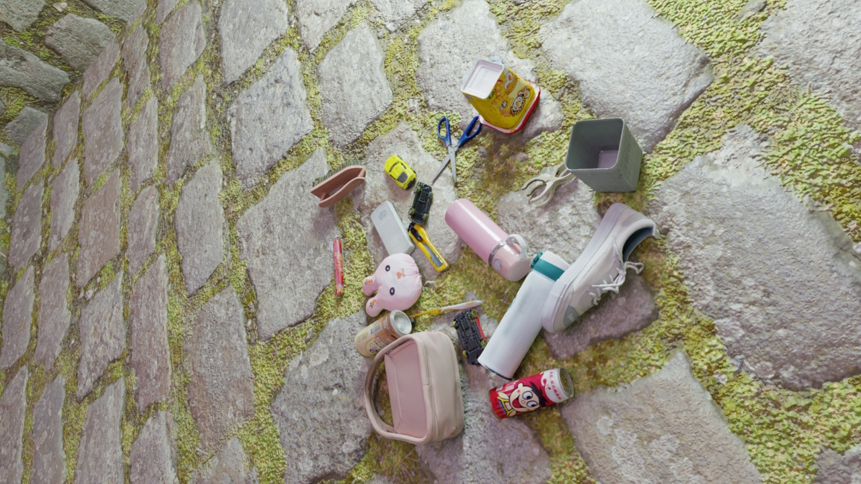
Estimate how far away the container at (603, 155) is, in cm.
102.4
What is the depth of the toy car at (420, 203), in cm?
129.8
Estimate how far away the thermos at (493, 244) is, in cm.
114.3
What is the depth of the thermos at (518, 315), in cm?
105.2
